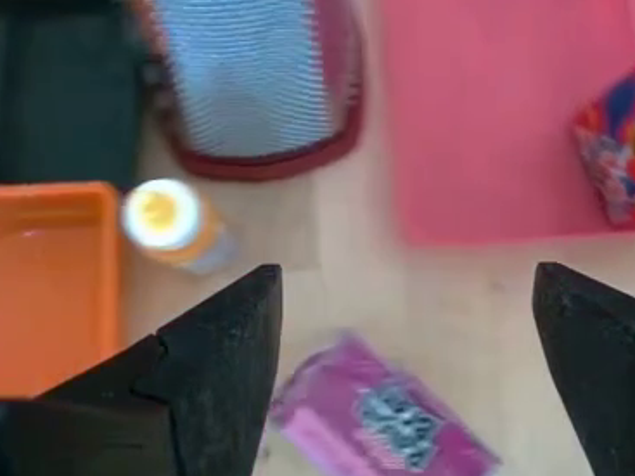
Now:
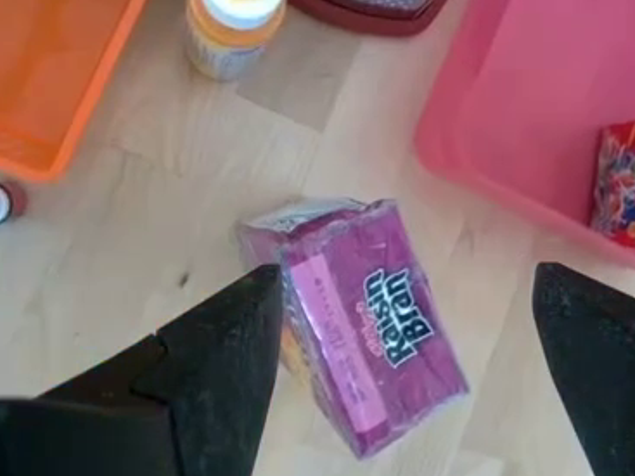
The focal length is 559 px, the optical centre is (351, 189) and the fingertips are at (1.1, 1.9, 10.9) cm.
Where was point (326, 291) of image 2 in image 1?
[322, 435]
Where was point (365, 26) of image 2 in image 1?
[307, 165]
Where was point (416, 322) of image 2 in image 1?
[423, 421]
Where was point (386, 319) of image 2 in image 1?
[393, 431]
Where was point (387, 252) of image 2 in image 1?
[369, 373]
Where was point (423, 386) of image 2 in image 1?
out of view
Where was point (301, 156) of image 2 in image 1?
[313, 296]
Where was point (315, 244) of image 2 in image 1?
[298, 398]
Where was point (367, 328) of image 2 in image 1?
[377, 448]
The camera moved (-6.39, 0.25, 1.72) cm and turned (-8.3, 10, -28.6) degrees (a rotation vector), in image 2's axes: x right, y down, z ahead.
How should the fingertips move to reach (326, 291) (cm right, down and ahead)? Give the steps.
In image 1: (322, 435)
Lens distortion: small
With the camera's turn undone = (322, 435) rotated by (8.3, -10, 28.6) degrees = (135, 288)
Disparity in x = 135 - 326 = -191 px
Pixels from centre = 135 - 351 = -216 px
Depth = (focal length × move right - pixels from centre × move ahead) / disparity = (559 × (-6.39) - (-216) × 1.72) / (-191) = (-3572.01 - (-371.52)) / (-191) = -3200.49 / (-191) = 16.8 cm
Right of the camera = (x - centre x) × depth / focal length = (326 - 351) × 16.8 / 559 = -0.8 cm
Down from the camera = (y - centre y) × depth / focal length = (291 - 189) × 16.8 / 559 = 3.1 cm
From the fingertips = (right, down, depth) - fingertips = (-0.8, 3.1, 16.8) - (1.1, 1.9, 10.9) = (-1.9, 1.2, 5.9) cm
If I closed now, would that point be between the fingertips? no
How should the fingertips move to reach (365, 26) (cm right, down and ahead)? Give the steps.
In image 1: (307, 165)
Lens distortion: small
With the camera's turn undone = (307, 165) rotated by (8.3, -10, 28.6) degrees = (247, 40)
Disparity in x = 247 - 365 = -118 px
Pixels from centre = 247 - 351 = -104 px
Depth = (focal length × move right - pixels from centre × move ahead) / disparity = (559 × (-6.39) - (-104) × 1.72) / (-118) = (-3572.01 - (-178.88)) / (-118) = -3393.13 / (-118) = 28.8 cm
Right of the camera = (x - centre x) × depth / focal length = (365 - 351) × 28.8 / 559 = 0.7 cm
Down from the camera = (y - centre y) × depth / focal length = (26 - 189) × 28.8 / 559 = -8.4 cm
From the fingertips = (right, down, depth) - fingertips = (0.7, -8.4, 28.8) - (1.1, 1.9, 10.9) = (-0.4, -10.3, 17.9) cm
If I closed now, would that point be between the fingertips? no
